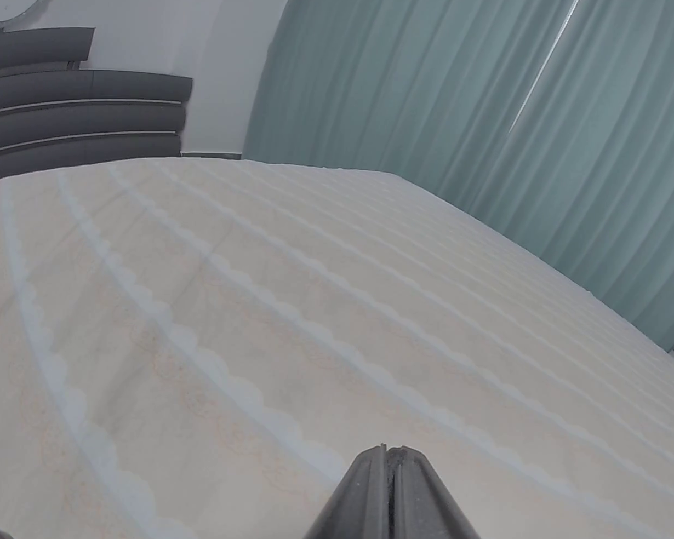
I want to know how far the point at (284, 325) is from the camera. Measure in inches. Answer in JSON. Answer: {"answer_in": 8.1}
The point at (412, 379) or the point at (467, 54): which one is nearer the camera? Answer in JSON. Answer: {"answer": "point at (412, 379)"}
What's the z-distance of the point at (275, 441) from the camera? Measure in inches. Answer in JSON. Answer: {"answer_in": 5.1}
